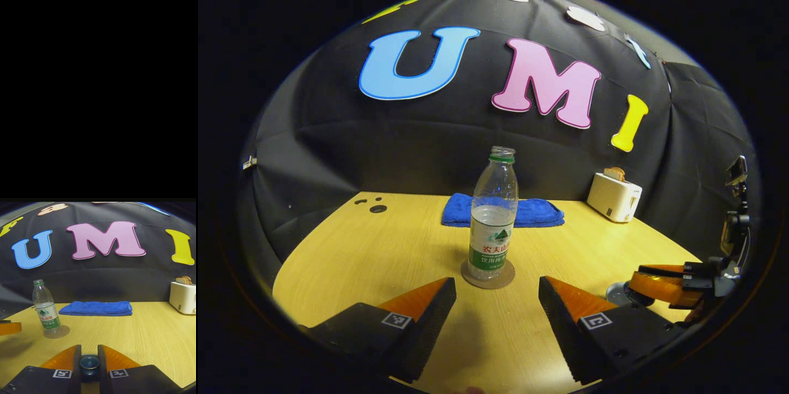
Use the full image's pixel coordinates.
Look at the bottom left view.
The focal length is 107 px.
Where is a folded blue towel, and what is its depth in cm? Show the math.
Position in the image: (96, 308)
Edge pixels: (61, 308), (132, 308)
Size in the image = 132 − 61 = 71 px
True size ≈ 37.2 cm
Depth = focal length × true size ÷ size in the image = 107 × 37.2 ÷ 71 = 56.1 cm
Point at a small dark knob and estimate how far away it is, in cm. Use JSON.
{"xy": [89, 362], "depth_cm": 10.2}
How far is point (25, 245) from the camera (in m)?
0.515
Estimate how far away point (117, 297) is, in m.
0.623
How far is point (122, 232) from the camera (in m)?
0.421
